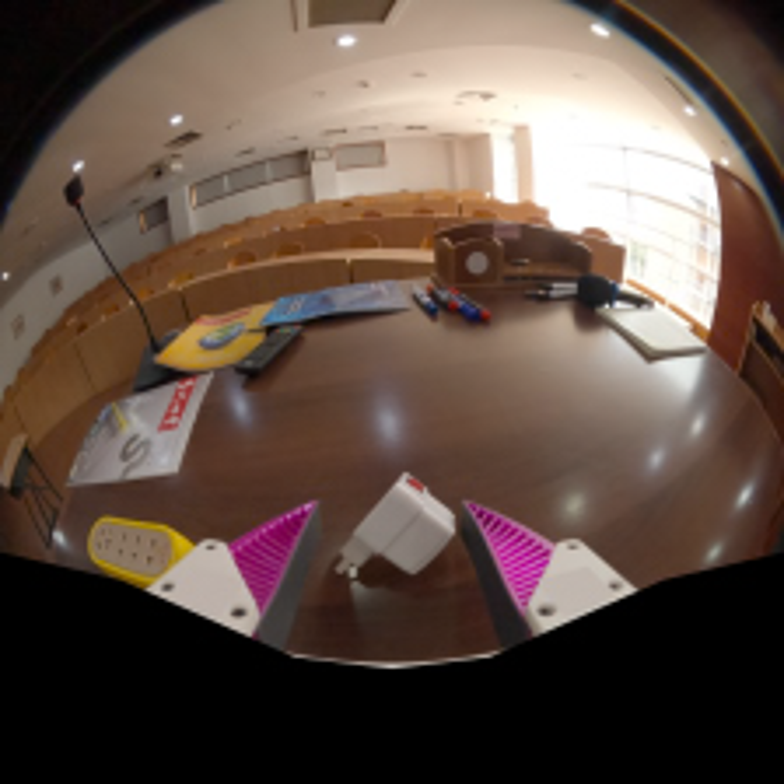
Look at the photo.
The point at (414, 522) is 6 cm above the table.
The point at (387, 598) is 0 cm above the table.
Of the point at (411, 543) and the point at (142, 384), the point at (411, 543) is higher.
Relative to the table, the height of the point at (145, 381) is 2 cm.
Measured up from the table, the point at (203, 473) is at 0 cm.
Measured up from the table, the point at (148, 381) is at 2 cm.
